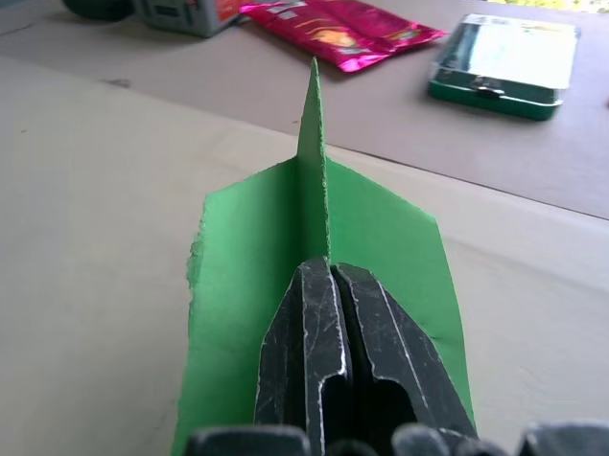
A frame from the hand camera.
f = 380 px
From where the picture was taken, point [482, 124] is about 0.290 m away.
Taking depth into account, point [284, 205] and point [482, 124] are 0.221 m apart.
Measured from the camera, the closer of point [267, 183] and point [532, 223] is point [267, 183].
Seen from the camera, point [59, 312] lies at a depth of 0.200 m.
The camera's distance to point [540, 83] comes out to 0.286 m.
Of point [284, 205] and point [502, 98], the camera is farther from point [502, 98].
